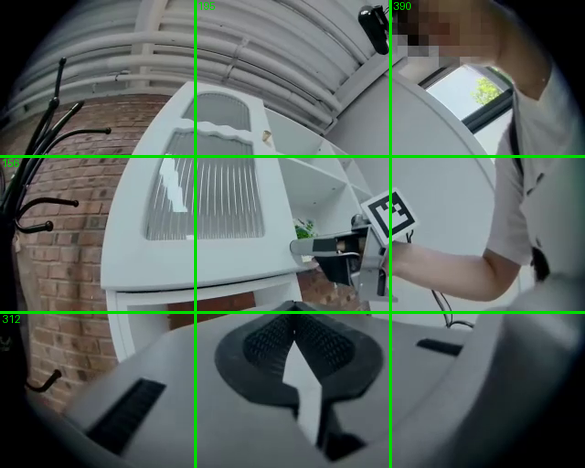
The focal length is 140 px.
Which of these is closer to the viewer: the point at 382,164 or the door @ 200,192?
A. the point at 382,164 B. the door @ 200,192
B. the door @ 200,192

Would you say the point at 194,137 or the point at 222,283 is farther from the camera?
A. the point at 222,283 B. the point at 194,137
B. the point at 194,137

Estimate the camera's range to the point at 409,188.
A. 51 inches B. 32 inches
B. 32 inches

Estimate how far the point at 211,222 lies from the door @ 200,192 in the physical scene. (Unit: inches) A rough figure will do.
2 inches.

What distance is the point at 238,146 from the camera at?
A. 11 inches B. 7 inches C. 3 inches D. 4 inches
A. 11 inches

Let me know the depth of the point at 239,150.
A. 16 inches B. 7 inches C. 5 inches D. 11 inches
D. 11 inches

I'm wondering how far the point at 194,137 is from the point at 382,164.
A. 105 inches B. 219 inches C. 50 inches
C. 50 inches

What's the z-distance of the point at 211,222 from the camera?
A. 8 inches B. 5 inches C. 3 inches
A. 8 inches

